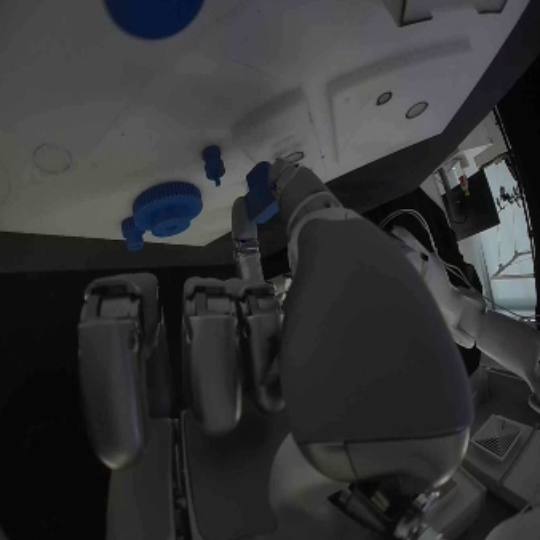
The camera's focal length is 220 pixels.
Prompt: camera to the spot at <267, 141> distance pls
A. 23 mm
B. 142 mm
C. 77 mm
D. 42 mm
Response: B.

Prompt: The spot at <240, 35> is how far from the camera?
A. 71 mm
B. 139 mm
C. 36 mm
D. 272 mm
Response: A.

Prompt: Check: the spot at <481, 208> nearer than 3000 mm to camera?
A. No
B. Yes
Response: B.

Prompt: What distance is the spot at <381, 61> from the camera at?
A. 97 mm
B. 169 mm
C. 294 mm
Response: A.

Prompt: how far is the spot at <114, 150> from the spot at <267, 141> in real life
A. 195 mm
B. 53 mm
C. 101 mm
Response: C.

